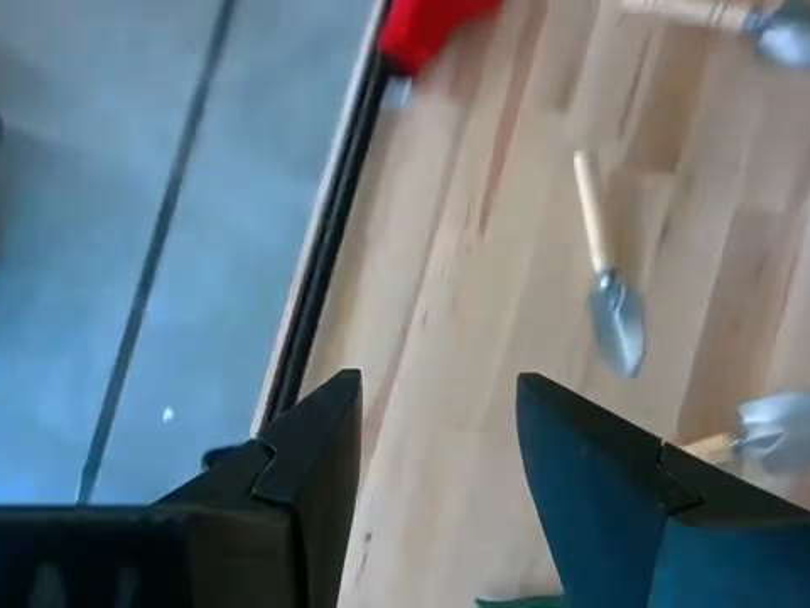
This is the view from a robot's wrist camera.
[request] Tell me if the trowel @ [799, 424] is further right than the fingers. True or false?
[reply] true
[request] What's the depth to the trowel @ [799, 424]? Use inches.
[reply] 13.8 inches
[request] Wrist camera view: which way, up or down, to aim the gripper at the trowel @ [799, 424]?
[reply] down
